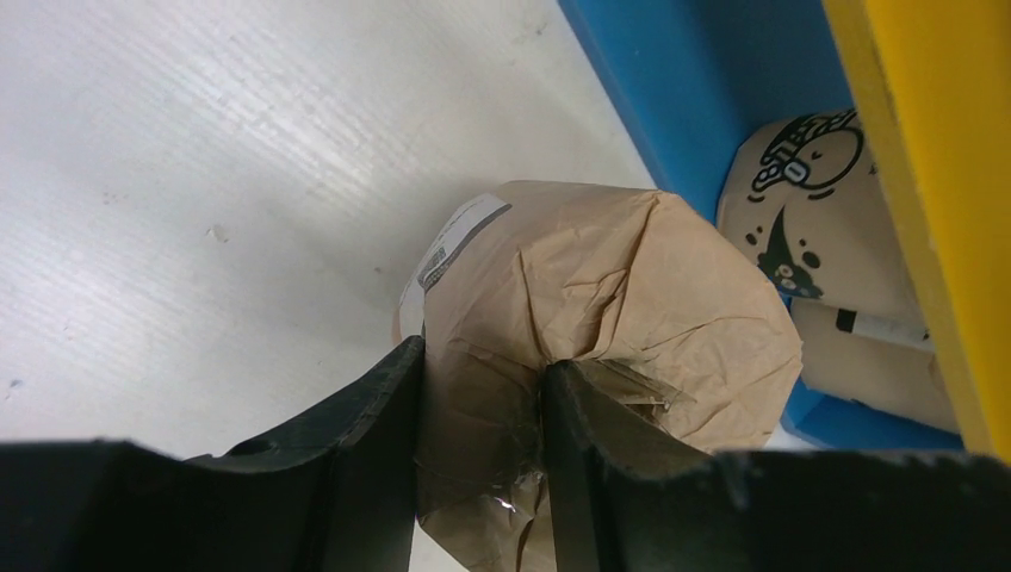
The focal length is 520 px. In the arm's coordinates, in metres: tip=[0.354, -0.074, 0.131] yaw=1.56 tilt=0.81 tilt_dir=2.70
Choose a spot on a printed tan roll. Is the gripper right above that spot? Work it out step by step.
Printed tan roll: at (805, 219)
Where the gripper would land: (484, 351)
Error right in the picture ≈ 0.188 m
Error up in the picture ≈ 0.036 m
Picture right, in the arm's axes = (cos(yaw), sin(yaw)) = (cos(1.56), sin(1.56)) = (0.011, 1.000)
Picture up, in the arm's axes = (-sin(yaw), cos(yaw)) = (-1.000, 0.011)
Move = error right × picture right + error up × picture up = 0.188 × (0.011, 1.000) + 0.036 × (-1.000, 0.011) = (-0.034, 0.188) m
New position = tip + move = (0.354, -0.074) + (-0.034, 0.188) = (0.320, 0.114) m
Distance to move = √((-0.034)² + 0.188²) = 0.191 m
Lined up (within 0.02 m)? 0.191 ≥ 0.02, so no
